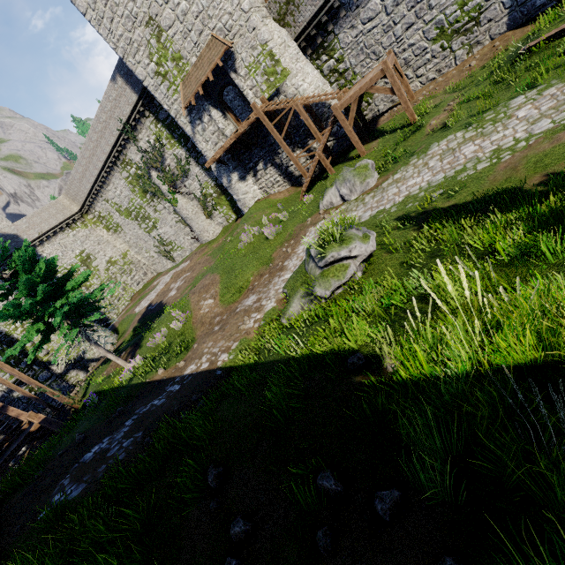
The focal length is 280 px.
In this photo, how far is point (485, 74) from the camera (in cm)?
1322

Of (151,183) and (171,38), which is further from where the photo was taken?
(151,183)

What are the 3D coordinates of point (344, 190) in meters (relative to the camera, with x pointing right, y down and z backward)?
(3.08, -4.56, -13.98)

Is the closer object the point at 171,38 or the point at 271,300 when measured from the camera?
the point at 271,300

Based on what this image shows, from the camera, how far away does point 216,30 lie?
18.0m

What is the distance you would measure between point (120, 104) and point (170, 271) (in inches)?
704

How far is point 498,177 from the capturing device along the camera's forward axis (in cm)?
767

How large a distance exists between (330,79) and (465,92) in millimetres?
9907

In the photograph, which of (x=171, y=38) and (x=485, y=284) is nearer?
(x=485, y=284)

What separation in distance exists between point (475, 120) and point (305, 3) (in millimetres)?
14105

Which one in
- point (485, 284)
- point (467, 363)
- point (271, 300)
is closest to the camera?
point (467, 363)

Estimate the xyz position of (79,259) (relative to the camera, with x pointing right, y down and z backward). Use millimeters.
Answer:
(-26917, -2991, -37531)

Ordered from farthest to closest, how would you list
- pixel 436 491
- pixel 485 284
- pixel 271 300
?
pixel 271 300, pixel 485 284, pixel 436 491

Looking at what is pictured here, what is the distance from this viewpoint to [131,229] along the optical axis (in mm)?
39062

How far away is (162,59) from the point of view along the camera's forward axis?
20.2 metres

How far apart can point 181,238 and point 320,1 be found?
91.1 feet

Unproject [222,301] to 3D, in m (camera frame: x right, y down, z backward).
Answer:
(-3.24, 1.02, -15.12)

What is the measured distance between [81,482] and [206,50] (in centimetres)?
2360

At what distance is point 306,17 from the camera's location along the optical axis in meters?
17.6

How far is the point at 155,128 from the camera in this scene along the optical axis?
27375 millimetres

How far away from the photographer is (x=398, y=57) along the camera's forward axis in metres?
17.3

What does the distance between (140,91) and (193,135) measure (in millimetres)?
7016

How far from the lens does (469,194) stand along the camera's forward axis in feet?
26.2
